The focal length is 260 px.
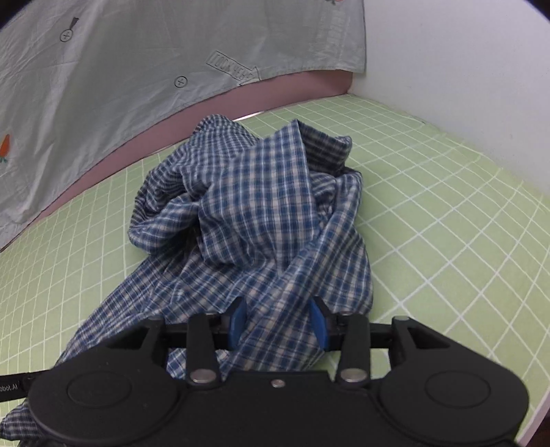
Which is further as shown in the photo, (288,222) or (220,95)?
(220,95)

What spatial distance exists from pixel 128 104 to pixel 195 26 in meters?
0.21

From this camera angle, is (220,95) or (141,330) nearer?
(141,330)

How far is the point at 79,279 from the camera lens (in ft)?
0.85

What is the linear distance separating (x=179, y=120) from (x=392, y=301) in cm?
52.0

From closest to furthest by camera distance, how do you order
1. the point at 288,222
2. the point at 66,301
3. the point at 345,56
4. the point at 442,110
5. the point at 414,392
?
the point at 414,392 → the point at 288,222 → the point at 66,301 → the point at 442,110 → the point at 345,56

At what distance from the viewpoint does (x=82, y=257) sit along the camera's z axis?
28.6cm

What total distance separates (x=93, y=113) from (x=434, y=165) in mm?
632

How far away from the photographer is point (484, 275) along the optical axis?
0.20m

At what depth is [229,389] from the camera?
0.05m

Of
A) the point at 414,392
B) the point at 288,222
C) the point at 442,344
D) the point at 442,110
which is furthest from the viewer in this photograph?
the point at 442,110

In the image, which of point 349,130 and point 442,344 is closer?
point 442,344

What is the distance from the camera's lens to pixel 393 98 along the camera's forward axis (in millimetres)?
479

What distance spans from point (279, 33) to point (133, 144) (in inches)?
16.13

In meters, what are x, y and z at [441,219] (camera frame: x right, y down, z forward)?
(0.181, -0.023, 0.252)

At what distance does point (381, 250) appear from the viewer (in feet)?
0.77

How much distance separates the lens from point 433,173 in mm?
313

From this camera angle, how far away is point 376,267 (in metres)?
0.22

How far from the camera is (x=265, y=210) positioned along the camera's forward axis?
20.4 centimetres

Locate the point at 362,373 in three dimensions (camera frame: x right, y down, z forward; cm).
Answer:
(2.0, 3.4, 5.7)

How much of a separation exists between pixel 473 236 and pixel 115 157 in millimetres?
634

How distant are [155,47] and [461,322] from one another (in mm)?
631

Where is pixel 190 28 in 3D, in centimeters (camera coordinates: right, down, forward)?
(-18.3, -42.4, 36.1)
